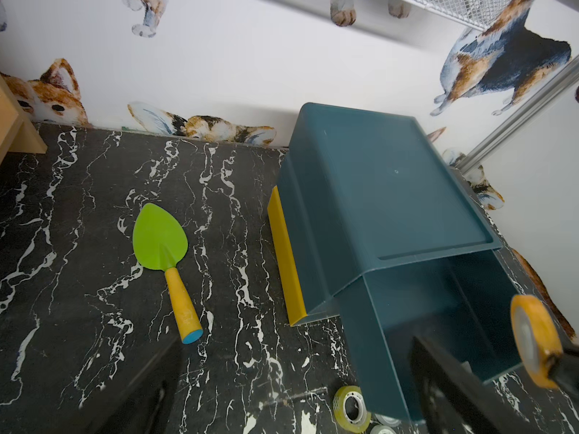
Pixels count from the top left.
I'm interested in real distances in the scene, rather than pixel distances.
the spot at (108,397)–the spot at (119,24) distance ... 18.7 inches
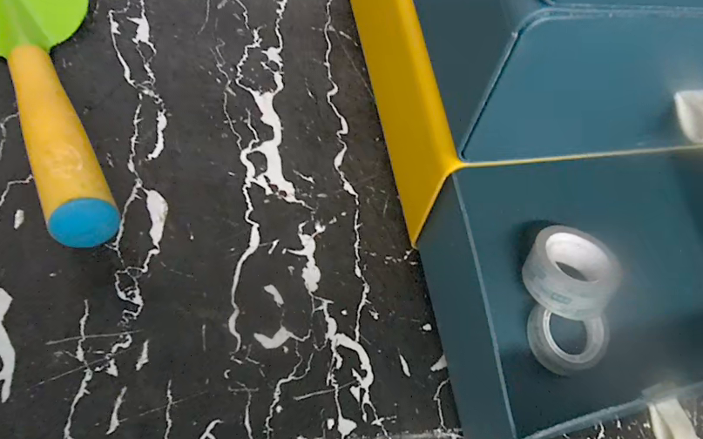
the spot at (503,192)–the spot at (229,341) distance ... 6.3 inches
